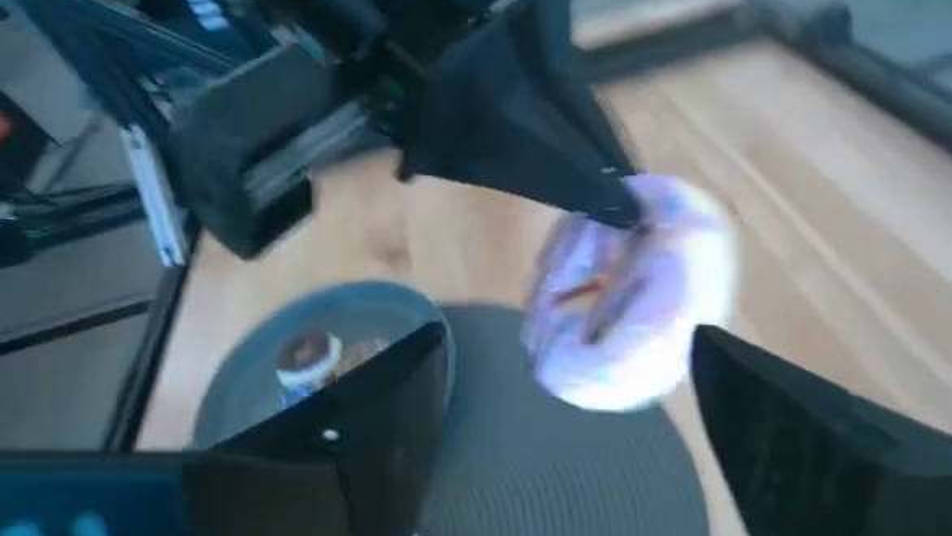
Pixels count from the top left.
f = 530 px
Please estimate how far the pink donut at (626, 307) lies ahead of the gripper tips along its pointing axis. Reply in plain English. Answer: The pink donut at (626, 307) is 5.0 centimetres ahead.
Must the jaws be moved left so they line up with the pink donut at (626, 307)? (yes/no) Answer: no
